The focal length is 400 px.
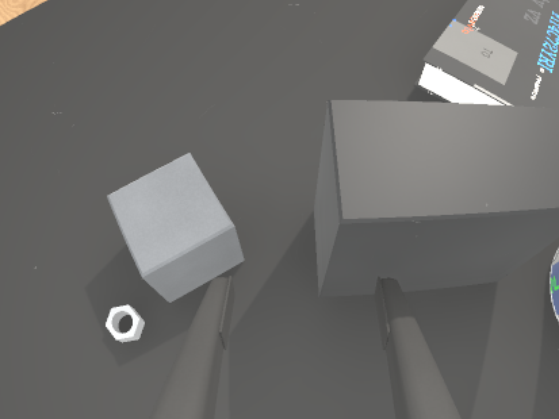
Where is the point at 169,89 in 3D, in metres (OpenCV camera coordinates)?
(-0.061, -0.064, 0.206)

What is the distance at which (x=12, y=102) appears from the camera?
20.6 cm

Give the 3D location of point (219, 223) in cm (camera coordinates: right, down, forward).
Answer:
(-2.0, 0.5, 13.0)

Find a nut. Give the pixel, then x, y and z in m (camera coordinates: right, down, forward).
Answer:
[115, 323], at (-0.065, 0.046, 0.146)

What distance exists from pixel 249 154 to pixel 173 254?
75 millimetres

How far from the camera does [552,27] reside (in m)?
0.209

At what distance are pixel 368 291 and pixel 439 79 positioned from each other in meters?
0.121

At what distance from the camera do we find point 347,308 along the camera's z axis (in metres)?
0.151

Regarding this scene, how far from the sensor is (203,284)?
15.7 cm

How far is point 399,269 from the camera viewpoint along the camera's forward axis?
0.126 meters

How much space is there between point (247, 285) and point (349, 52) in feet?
0.483

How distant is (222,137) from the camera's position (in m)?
0.190

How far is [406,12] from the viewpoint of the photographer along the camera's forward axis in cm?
23.8

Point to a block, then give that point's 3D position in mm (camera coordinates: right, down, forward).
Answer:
[176,229], at (-34, 7, 130)

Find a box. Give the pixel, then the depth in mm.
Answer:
(439, 193), 94 mm

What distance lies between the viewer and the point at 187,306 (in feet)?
0.502
